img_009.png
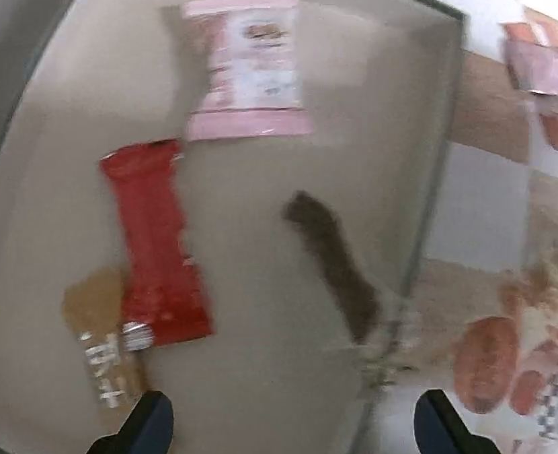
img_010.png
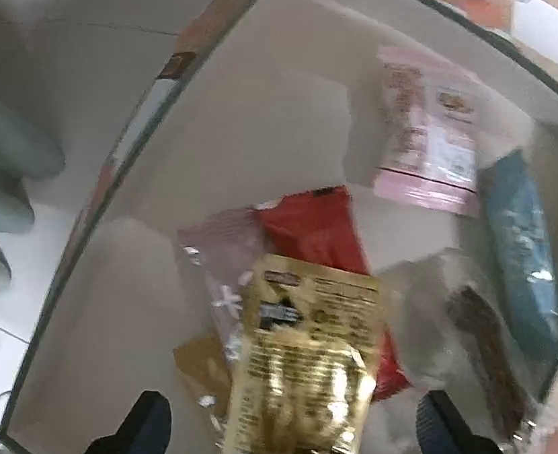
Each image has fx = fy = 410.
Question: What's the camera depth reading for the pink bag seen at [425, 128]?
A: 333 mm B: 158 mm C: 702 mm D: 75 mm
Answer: B

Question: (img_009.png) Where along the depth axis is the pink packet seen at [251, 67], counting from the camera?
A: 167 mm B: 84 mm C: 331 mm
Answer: A

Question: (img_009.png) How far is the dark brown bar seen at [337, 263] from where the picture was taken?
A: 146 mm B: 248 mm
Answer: A

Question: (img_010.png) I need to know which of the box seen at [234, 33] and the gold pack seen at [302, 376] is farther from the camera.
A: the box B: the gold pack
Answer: A

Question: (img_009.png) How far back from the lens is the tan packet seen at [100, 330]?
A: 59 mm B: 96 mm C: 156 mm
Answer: C

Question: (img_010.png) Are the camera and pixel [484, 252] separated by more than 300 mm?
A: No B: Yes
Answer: A

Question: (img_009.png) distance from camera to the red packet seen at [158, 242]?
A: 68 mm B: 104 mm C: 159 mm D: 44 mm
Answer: C

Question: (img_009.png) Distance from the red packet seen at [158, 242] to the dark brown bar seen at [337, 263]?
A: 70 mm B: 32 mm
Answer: A

